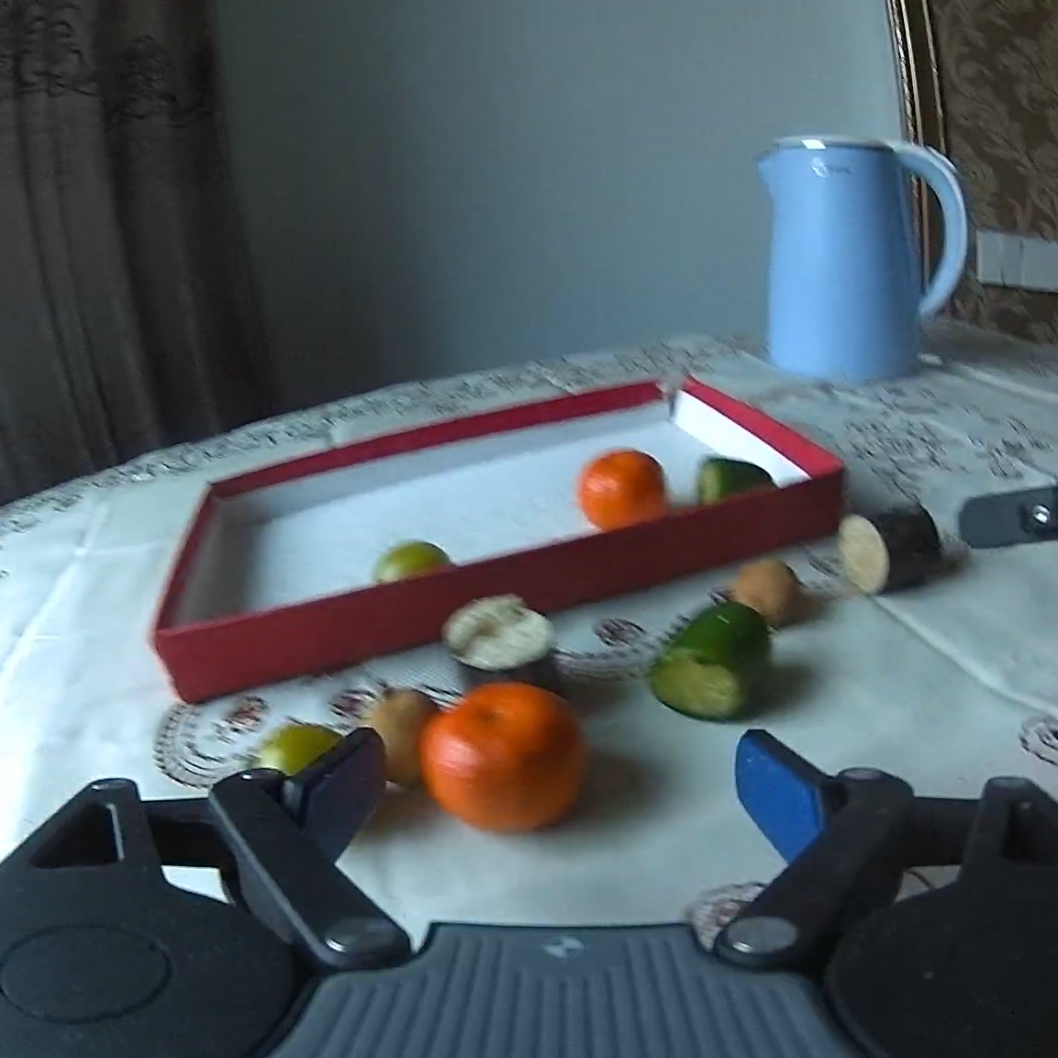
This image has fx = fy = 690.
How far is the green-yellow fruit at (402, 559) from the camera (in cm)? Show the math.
Actual span ~ 2.8 cm
Endpoints: (375, 567), (442, 550)
Apparent span = sqrt((442 - 375)**2 + (567 - 550)**2) = 69 px
Distance = focal length * actual span / apparent span = 690 * 2.8 / 69 = 28.0 cm
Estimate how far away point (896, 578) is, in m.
0.263
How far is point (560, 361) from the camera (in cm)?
70.3
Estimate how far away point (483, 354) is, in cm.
123.7
